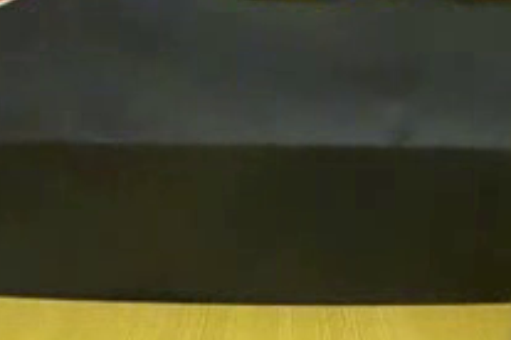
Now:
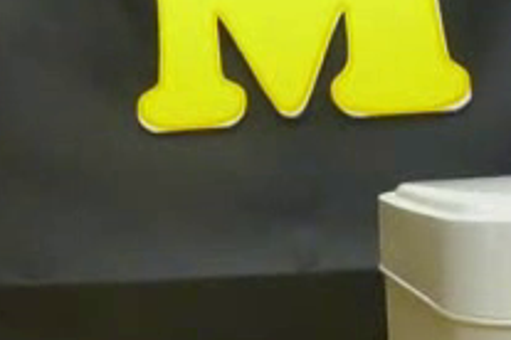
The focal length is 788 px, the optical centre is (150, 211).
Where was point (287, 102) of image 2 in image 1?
out of view
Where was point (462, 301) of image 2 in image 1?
out of view
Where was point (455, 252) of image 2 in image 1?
out of view
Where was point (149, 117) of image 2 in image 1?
out of view
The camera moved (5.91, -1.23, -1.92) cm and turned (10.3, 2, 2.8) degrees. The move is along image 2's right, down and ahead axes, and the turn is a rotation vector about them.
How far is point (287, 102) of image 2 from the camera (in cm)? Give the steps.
Match in image 1: out of view, so can't triangulate
Estimated depth ≈ 77.8 cm
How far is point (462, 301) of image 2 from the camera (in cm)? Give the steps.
Match in image 1: out of view, so can't triangulate
Estimated depth ≈ 28.7 cm
